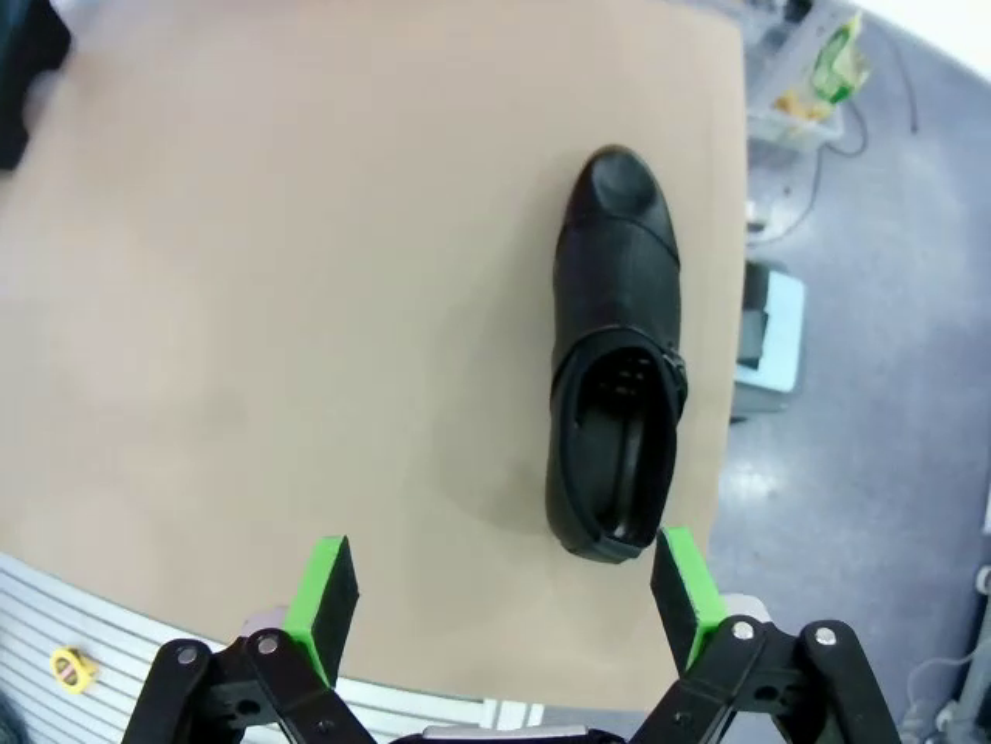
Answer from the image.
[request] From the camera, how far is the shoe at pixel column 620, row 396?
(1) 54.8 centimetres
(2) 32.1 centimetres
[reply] (2) 32.1 centimetres
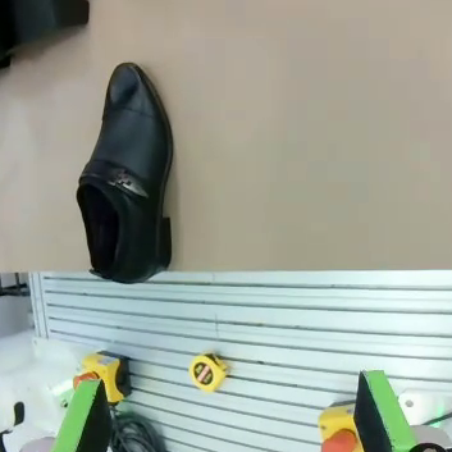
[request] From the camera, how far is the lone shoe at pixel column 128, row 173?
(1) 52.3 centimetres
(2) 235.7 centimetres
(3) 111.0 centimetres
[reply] (1) 52.3 centimetres
